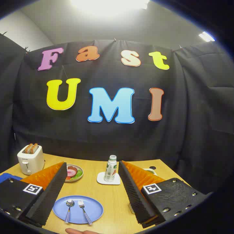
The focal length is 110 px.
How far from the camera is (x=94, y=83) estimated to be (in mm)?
787

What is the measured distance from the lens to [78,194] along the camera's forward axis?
0.36 m

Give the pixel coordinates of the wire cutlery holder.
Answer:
(134, 206)

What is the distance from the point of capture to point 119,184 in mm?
494

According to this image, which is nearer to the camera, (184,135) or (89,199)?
(89,199)

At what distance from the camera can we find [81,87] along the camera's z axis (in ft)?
2.56

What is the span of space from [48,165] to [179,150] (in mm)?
1136

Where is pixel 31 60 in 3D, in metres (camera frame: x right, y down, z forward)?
(-0.908, -0.779, 0.754)

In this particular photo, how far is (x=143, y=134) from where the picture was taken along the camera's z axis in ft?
2.70

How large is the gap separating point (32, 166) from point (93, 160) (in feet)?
1.64

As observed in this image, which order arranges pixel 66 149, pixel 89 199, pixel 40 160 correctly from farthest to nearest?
1. pixel 66 149
2. pixel 40 160
3. pixel 89 199

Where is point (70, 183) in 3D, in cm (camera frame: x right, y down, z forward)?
(-23.4, 42.3, 43.5)

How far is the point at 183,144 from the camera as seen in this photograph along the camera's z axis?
0.85 metres

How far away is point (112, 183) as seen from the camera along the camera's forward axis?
494 millimetres

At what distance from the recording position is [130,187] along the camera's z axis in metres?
0.09

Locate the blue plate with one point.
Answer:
(92, 213)

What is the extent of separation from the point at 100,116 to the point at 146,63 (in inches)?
26.58

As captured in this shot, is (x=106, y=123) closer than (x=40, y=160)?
No

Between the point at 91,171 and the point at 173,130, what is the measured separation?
2.475 ft
